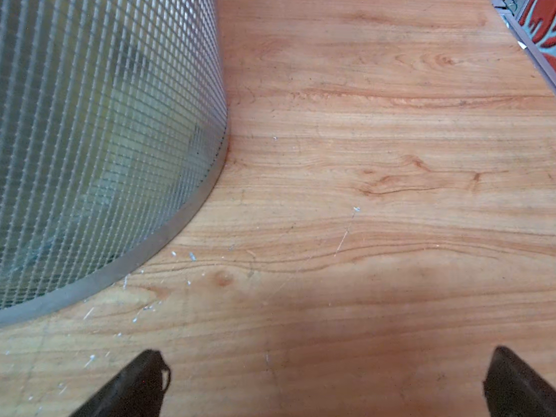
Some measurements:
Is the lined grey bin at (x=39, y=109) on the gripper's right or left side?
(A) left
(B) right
(A) left
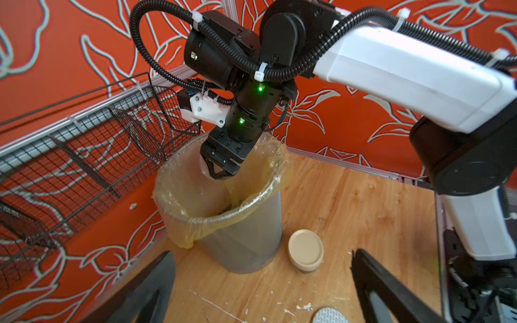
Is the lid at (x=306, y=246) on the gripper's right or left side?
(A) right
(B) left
(A) right
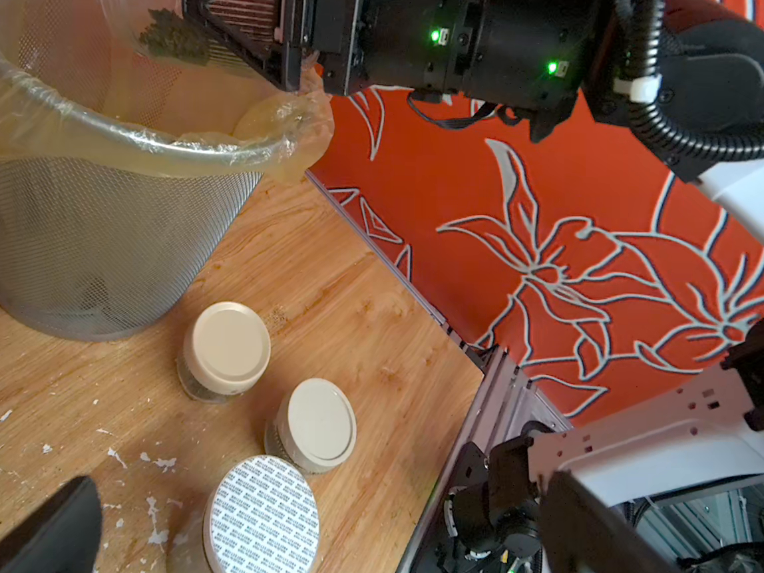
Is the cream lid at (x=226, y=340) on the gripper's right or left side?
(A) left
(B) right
(A) left
